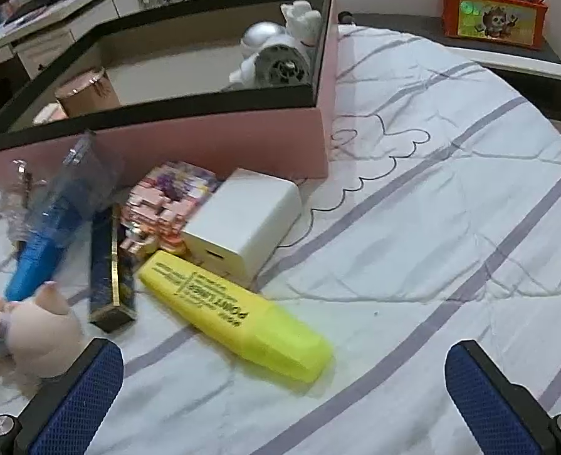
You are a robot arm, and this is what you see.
Question: How far away from the viewer does the spot at x=333, y=332 sit?
A) 8 cm B) 55 cm C) 29 cm D) 15 cm
Answer: D

Question: Measure the straight-line distance from the spot at x=373, y=330 to the spot at x=412, y=42.
A) 152 cm B) 87 cm C) 50 cm D) 29 cm
Answer: D

Question: Of the spot at x=449, y=17 and the spot at x=412, y=42, is the latter farther from the camera?
A) No B) Yes
Answer: A

Question: Let me know the depth of the spot at x=35, y=421.
A) 13 cm B) 6 cm C) 52 cm D) 26 cm
Answer: B

Question: Compute the depth of the spot at x=373, y=330 in camera coordinates.
A) 2 cm B) 7 cm C) 15 cm D) 3 cm
Answer: C

